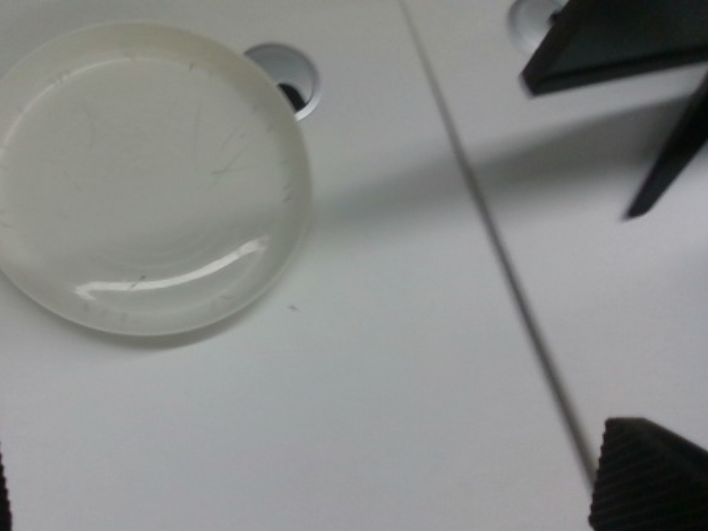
In a left-to-right scan of the image, is the scratched white bowl at <141, 187> met after or before the midpoint?
Answer:
before
If the camera were level and pointing due north, would the scratched white bowl at <141, 187> be toward the east or west?
Answer:
west
